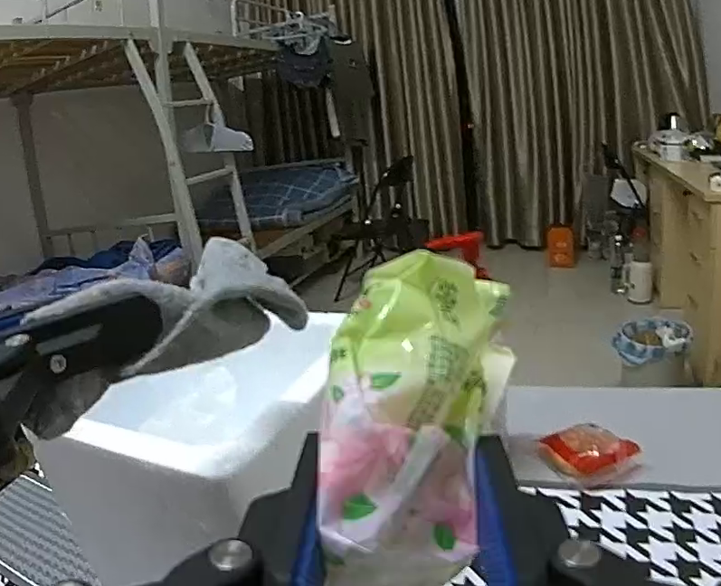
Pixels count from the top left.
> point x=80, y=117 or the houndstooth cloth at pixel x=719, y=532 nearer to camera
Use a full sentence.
Comparing point x=80, y=117 with the houndstooth cloth at pixel x=719, y=532, the nearer to the camera is the houndstooth cloth at pixel x=719, y=532.
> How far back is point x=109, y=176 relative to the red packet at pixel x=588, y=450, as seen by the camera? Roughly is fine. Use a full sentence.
The front-to-back separation from the red packet at pixel x=588, y=450 back to point x=109, y=176 is 2.5 m.
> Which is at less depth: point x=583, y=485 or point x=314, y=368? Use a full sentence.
Between point x=583, y=485 and point x=314, y=368, the lens is nearest to point x=314, y=368.
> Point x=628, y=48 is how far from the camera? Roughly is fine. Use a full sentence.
The camera depth at point x=628, y=48 is 3.2 m.
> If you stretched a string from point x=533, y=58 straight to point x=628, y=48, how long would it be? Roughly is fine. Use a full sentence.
Point x=628, y=48 lies at a distance from point x=533, y=58 of about 0.7 m.
